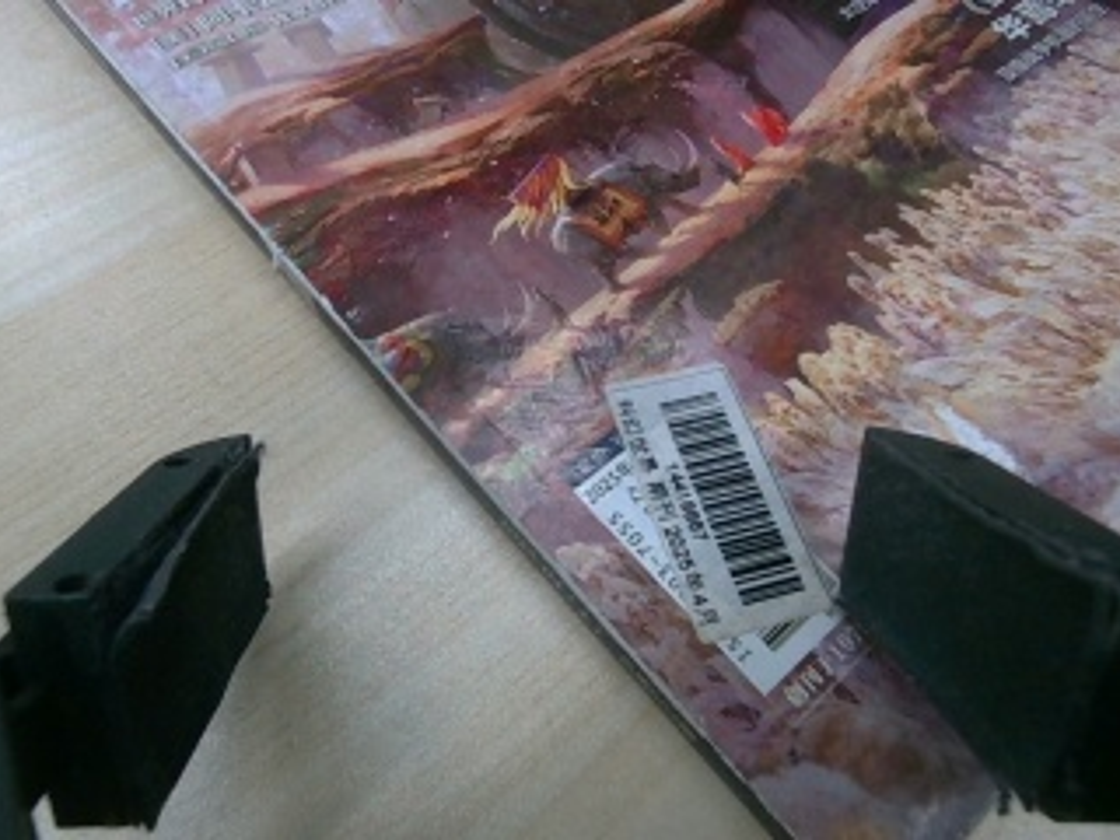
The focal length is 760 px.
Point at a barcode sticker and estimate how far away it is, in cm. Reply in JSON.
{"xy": [754, 586], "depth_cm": 10.0}
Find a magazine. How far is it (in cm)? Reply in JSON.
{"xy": [876, 201], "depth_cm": 13.5}
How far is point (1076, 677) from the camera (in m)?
0.060
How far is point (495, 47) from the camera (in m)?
0.157
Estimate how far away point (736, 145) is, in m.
0.142
